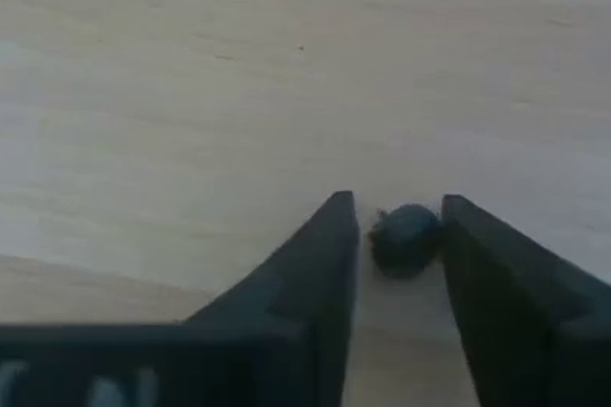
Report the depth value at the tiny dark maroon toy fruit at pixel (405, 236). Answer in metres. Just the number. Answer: 0.098
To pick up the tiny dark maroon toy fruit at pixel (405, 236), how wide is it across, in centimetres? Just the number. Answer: 1.4
